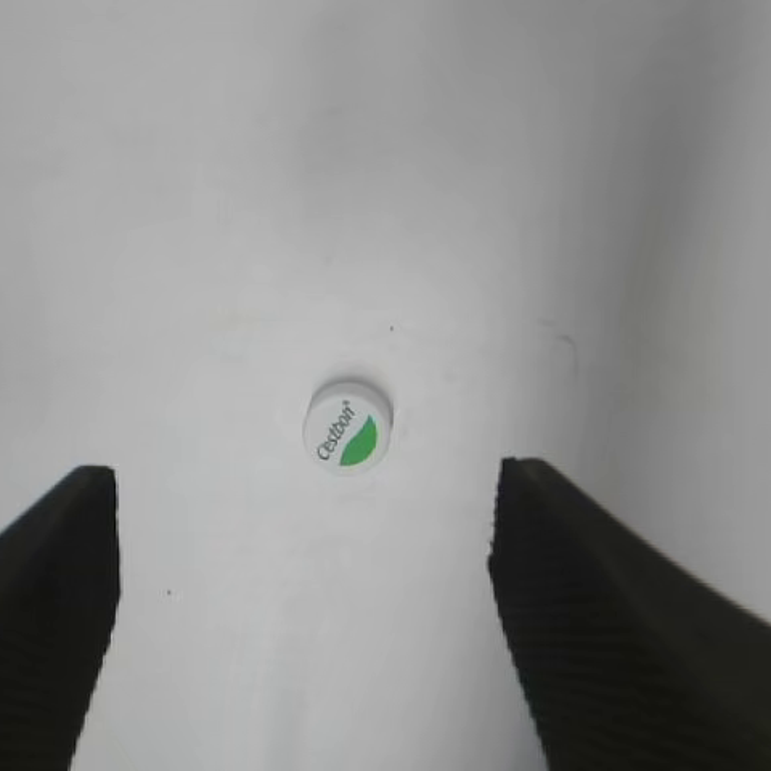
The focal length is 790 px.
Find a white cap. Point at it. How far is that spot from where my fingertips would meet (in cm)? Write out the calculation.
Where the fingertips would meet: pixel (307, 521), depth: about 12.1 cm
White cap: pixel (349, 421), depth: about 28.0 cm
Forward = object depth - fingertip depth = 28.0 - 12.1 = 15.9 cm
Right of the fingertips: about 1.3 cm
Down from the fingertips: about -0.2 cm
Total distance = sqrt(forward^2 + right^2 + down^2) = sqrt(15.9^2 + 1.3^2 + (-0.2)^2) = 16.0 cm
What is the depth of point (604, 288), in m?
0.269
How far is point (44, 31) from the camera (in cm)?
27.0
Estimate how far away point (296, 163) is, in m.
0.271
